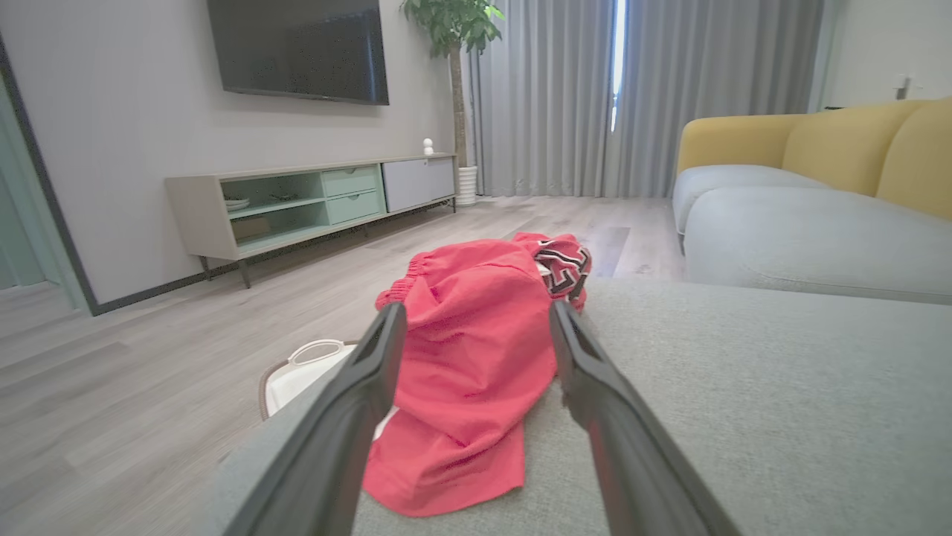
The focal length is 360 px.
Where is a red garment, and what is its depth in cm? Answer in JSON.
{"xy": [477, 367], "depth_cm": 25.7}
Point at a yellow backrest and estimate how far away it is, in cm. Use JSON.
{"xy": [841, 138], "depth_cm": 152.3}
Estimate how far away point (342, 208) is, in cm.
206.5
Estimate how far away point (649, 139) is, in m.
3.296
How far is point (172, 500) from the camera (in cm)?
64.9
